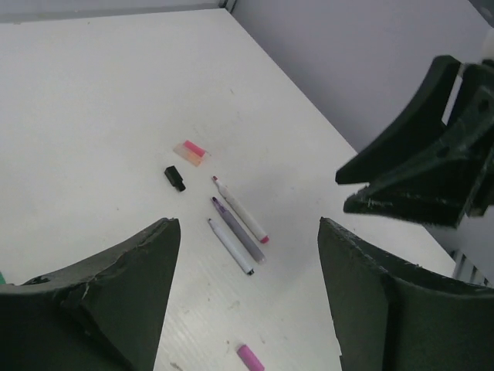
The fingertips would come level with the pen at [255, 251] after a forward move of 101 mm.
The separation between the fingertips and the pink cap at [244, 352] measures 226 mm.
